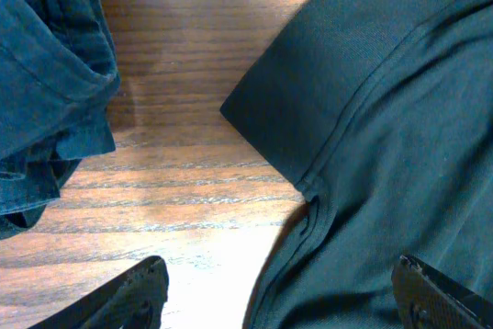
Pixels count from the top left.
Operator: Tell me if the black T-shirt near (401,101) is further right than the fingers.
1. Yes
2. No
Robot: 1. Yes
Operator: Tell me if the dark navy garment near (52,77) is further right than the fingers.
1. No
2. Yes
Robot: 1. No
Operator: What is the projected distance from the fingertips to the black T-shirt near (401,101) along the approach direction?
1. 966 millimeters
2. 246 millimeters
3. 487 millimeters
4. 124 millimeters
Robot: 4. 124 millimeters
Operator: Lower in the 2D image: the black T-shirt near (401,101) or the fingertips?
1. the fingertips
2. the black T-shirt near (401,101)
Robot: 1. the fingertips
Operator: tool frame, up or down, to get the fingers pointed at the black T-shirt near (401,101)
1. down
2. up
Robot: 2. up
